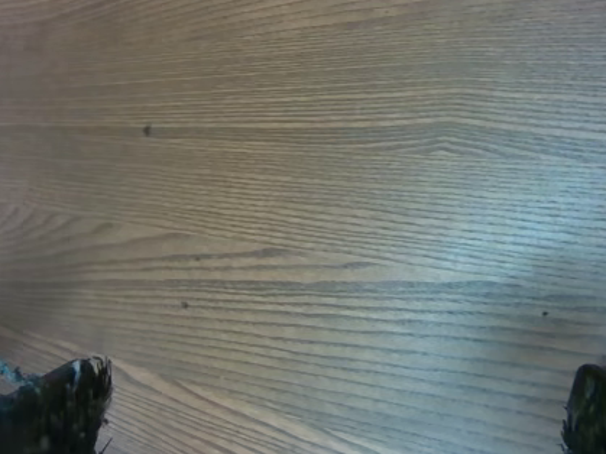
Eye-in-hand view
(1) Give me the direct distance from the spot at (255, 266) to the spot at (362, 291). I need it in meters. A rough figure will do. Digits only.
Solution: 0.09
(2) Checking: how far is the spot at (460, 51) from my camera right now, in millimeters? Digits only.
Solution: 309
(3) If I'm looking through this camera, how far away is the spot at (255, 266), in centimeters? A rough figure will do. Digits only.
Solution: 37
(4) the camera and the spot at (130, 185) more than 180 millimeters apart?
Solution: Yes.
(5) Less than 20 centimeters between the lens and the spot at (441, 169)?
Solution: No.
